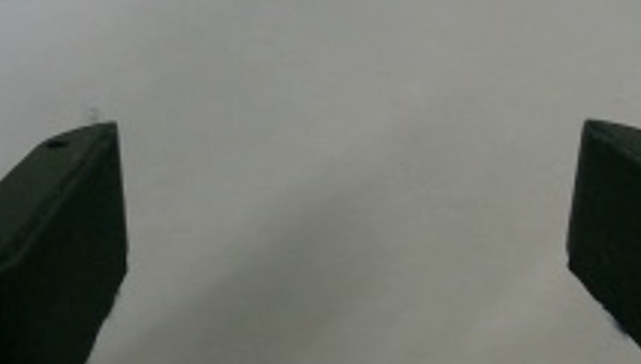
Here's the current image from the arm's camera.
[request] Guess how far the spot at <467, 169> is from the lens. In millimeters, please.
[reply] Its depth is about 162 millimeters.
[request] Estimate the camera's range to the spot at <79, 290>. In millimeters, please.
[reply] 80 millimeters from the camera.
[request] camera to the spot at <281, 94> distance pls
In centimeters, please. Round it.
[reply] About 16 centimeters from the camera.
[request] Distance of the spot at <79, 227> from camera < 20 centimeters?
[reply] Yes
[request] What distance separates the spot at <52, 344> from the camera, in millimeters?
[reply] The depth is 73 millimeters.
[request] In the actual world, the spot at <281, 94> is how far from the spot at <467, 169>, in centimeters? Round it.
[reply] 5 centimeters or so.
